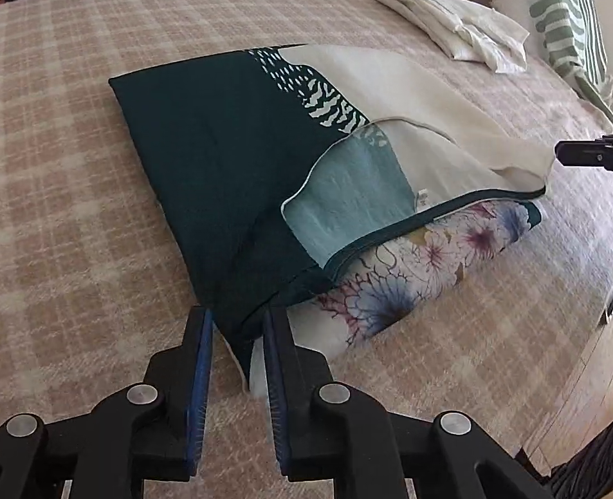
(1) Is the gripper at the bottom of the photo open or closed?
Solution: It is open.
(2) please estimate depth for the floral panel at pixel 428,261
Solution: Approximately 21 centimeters.
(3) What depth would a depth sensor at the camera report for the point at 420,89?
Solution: Approximately 33 centimeters.
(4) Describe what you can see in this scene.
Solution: A folded piece of fabric in dark teal, cream and light blue, with a floral part showing underneath, lies on a beige checked cloth surface. Black gripper fingers reach in from the bottom, and another dark tip shows at the right edge. More cream fabric and a green-and-white patterned cloth are near the top right.
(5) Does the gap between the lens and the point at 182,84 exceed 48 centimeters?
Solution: No.
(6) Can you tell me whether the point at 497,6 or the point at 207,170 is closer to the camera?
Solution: The point at 207,170.
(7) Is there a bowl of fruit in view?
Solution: No, there isn't.
